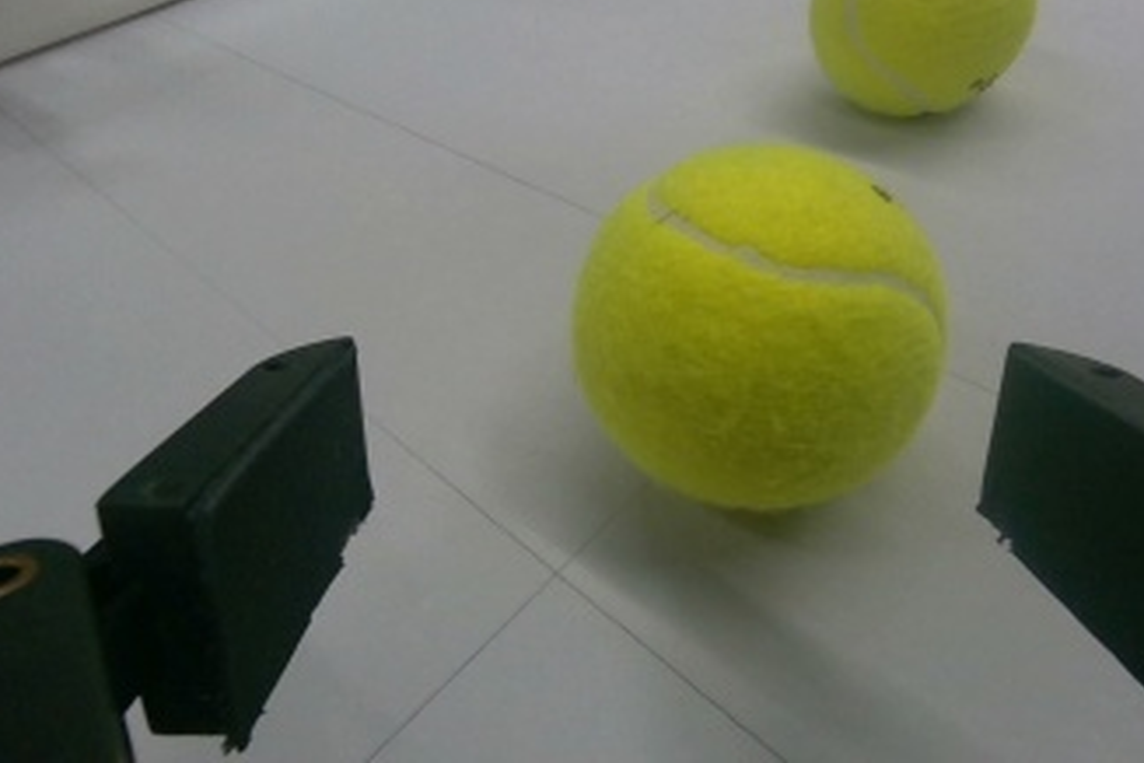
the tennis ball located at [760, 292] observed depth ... 4 inches.
